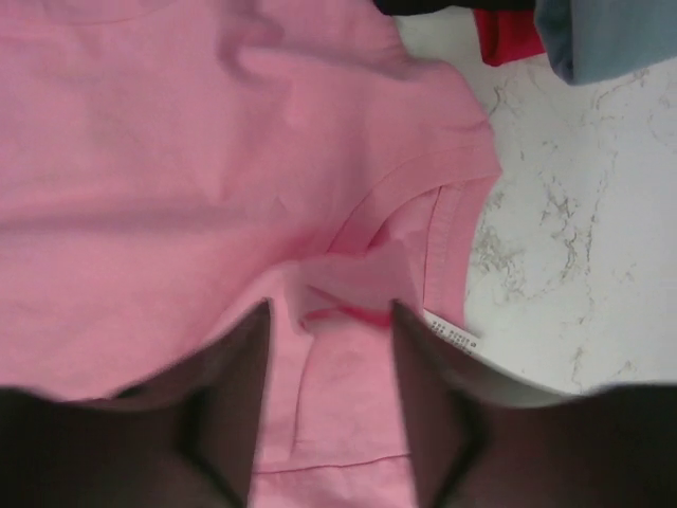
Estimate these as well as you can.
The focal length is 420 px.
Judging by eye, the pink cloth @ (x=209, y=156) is 20 cm from the camera.
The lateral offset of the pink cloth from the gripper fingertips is 6 cm left.
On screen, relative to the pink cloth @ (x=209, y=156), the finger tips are lower.
